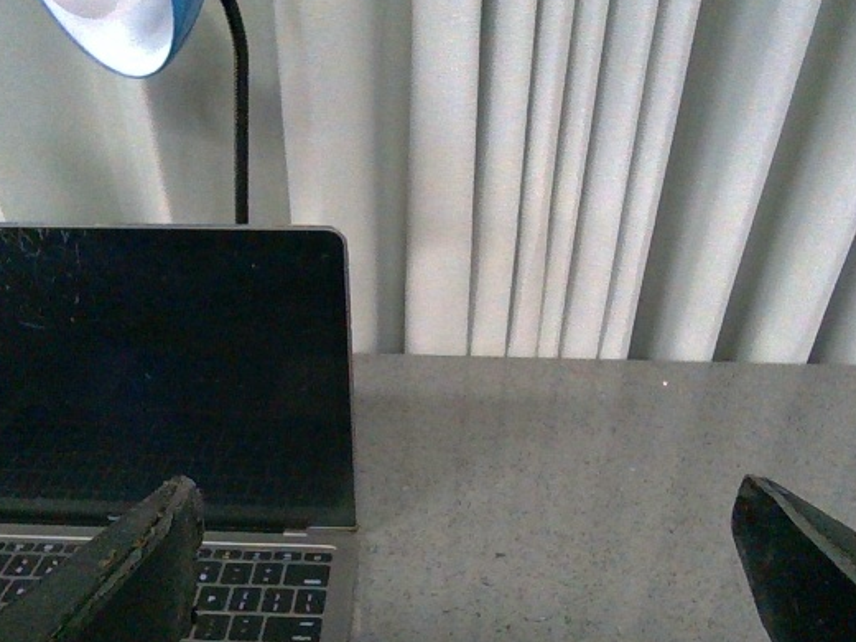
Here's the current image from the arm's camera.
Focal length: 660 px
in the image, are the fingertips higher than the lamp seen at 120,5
nope
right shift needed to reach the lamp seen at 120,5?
nope
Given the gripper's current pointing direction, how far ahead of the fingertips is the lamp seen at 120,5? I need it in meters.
0.313 meters
